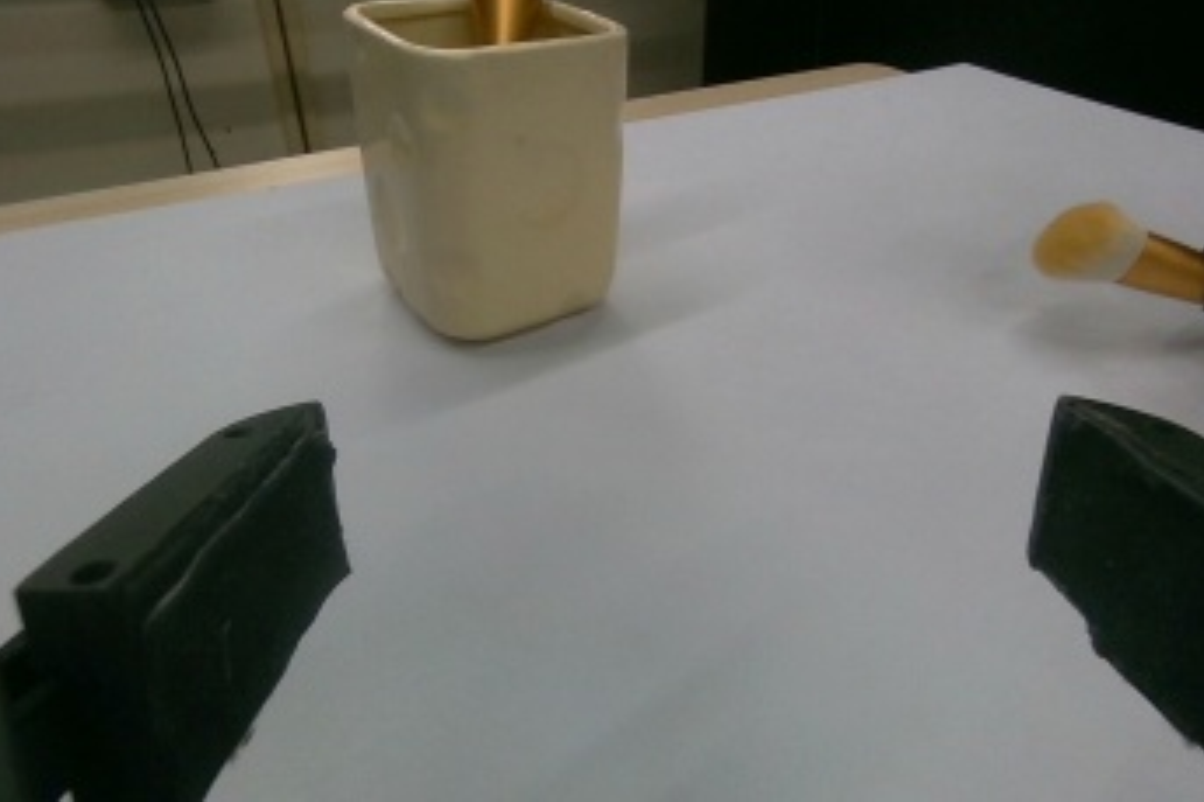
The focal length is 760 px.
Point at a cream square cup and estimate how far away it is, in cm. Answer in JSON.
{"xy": [488, 120], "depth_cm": 23.8}
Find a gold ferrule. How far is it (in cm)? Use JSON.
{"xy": [1174, 271], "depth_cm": 29.2}
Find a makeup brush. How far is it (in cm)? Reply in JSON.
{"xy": [1097, 250], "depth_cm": 29.2}
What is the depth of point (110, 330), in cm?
29.2
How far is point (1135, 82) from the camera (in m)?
1.017
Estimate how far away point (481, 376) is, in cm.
27.8
